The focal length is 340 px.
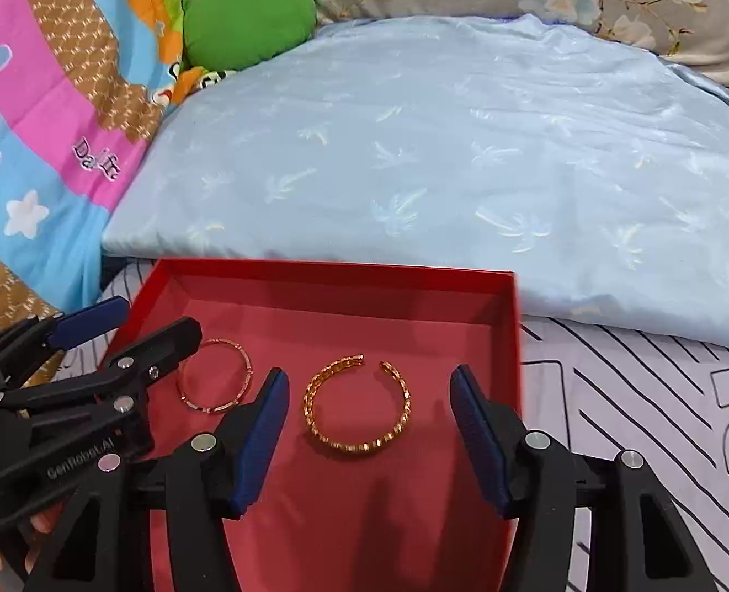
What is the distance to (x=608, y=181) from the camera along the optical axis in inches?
8.43

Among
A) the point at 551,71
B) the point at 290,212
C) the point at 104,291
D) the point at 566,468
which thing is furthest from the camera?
the point at 551,71

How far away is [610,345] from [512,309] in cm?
8.6

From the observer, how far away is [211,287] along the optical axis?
0.231 m

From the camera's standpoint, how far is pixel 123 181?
1.096 ft

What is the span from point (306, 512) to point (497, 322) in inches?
5.82

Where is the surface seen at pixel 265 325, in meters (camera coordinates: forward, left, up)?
(0.225, 0.067, -0.020)

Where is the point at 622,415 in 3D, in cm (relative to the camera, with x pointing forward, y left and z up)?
(14.4, -14.5, -6.8)

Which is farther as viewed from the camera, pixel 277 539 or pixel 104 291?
pixel 104 291

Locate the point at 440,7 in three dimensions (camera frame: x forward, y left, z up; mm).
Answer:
(598, -183, 703)

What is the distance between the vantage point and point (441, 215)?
0.218 m

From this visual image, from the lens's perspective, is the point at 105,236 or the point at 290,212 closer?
the point at 290,212

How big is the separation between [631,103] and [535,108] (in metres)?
0.207

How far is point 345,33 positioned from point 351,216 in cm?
67.5

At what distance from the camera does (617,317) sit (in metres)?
0.161

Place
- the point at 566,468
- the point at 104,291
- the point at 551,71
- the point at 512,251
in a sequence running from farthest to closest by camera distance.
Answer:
the point at 551,71 > the point at 104,291 > the point at 512,251 > the point at 566,468

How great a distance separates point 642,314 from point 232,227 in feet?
0.945

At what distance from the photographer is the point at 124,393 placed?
0.311 ft

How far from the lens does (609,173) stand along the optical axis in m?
0.219

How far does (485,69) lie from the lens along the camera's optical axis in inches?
15.29

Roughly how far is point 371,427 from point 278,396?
0.083 meters

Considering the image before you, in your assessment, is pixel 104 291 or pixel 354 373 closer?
pixel 354 373

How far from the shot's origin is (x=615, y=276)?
16.3cm
